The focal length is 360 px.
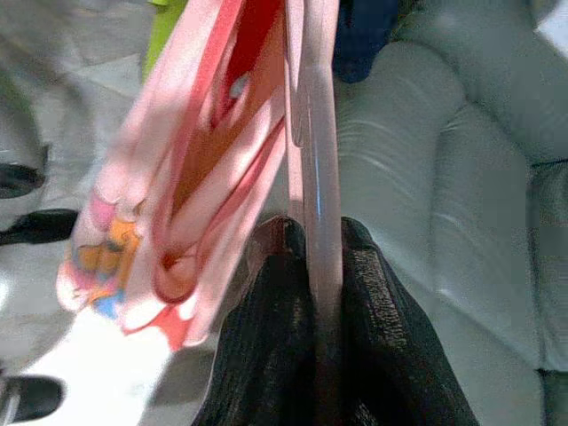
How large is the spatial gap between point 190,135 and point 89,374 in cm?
60.2

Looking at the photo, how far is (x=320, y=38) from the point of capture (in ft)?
0.239

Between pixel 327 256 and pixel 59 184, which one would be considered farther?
pixel 59 184

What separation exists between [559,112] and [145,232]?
0.968 m

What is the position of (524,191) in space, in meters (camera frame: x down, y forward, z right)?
(-0.043, 0.816, 0.551)

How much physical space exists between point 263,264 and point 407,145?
2.086ft

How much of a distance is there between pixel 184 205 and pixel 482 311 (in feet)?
1.842

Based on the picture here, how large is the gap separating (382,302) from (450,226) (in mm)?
634

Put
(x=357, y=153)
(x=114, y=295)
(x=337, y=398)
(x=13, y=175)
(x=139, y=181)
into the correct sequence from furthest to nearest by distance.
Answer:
(x=357, y=153)
(x=13, y=175)
(x=114, y=295)
(x=139, y=181)
(x=337, y=398)

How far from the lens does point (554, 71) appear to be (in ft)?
2.661

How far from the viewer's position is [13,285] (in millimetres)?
640

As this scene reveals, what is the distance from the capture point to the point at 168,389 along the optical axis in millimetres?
661

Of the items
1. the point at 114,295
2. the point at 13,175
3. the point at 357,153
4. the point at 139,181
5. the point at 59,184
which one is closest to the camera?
the point at 139,181

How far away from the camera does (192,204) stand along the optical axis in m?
0.219

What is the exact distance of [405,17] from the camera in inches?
32.59

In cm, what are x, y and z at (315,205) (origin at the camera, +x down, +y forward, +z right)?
(-0.1, 6.7, 0.6)

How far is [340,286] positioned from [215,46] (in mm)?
142

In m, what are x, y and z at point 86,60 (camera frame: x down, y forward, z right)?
(-0.381, 0.905, -0.504)

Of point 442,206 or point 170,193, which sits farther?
point 442,206

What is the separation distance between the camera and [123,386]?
62.9 centimetres

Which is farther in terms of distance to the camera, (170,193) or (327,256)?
(170,193)

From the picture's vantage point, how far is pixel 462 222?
65.8cm

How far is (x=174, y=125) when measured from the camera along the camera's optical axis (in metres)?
0.191
